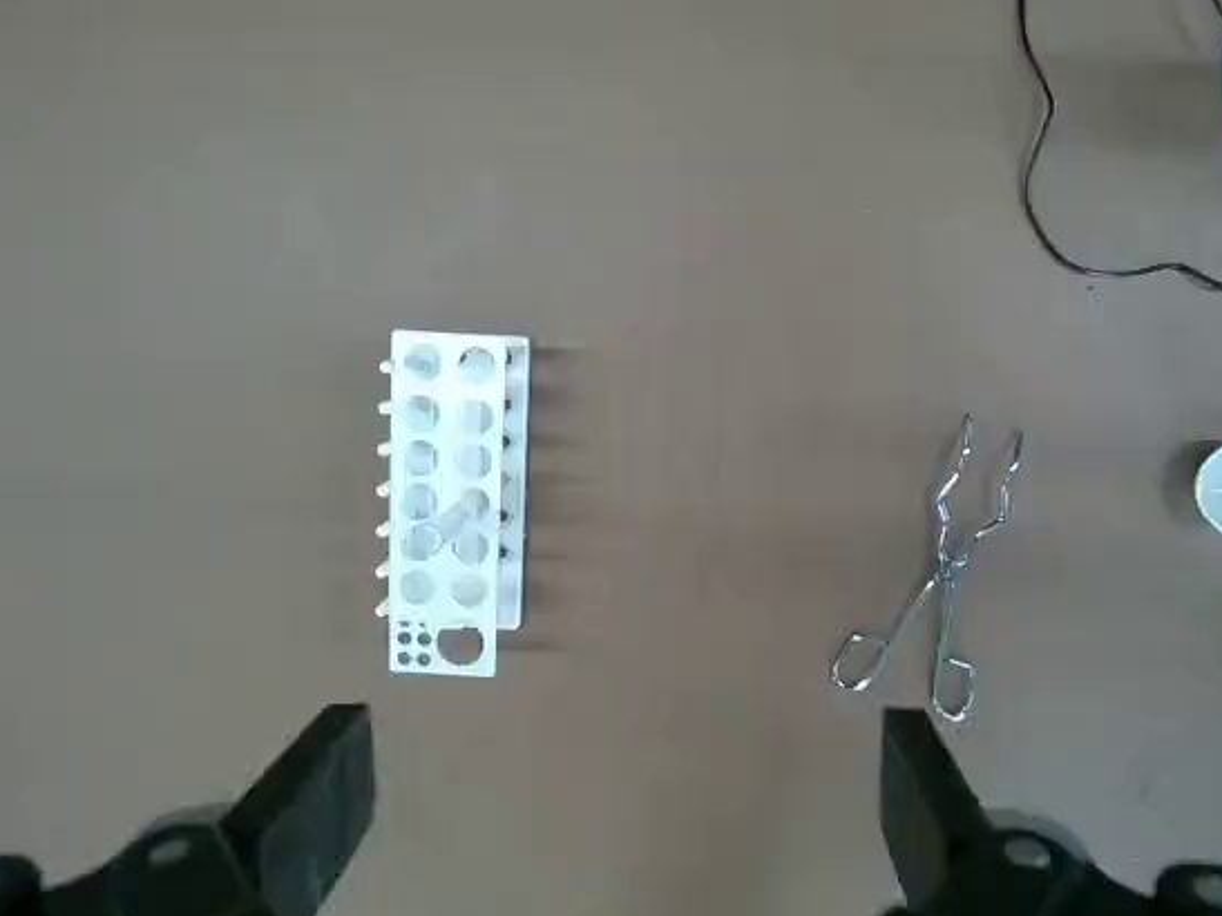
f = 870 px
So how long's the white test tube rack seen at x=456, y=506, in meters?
0.219m

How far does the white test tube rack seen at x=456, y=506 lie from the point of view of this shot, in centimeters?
55.1cm

